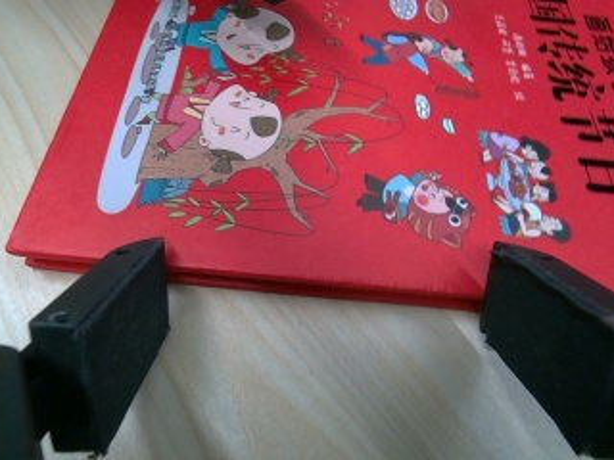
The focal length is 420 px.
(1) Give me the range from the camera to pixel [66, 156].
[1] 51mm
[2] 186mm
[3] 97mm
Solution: [3]
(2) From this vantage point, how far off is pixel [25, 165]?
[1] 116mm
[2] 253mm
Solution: [1]
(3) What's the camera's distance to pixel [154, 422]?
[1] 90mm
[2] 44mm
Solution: [1]
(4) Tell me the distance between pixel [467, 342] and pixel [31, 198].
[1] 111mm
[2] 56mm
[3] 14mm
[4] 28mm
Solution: [1]
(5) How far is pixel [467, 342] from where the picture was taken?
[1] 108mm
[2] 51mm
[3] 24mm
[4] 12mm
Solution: [1]
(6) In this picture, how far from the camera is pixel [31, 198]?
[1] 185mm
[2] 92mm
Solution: [2]
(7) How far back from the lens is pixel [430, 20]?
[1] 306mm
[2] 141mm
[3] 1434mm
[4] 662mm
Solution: [2]
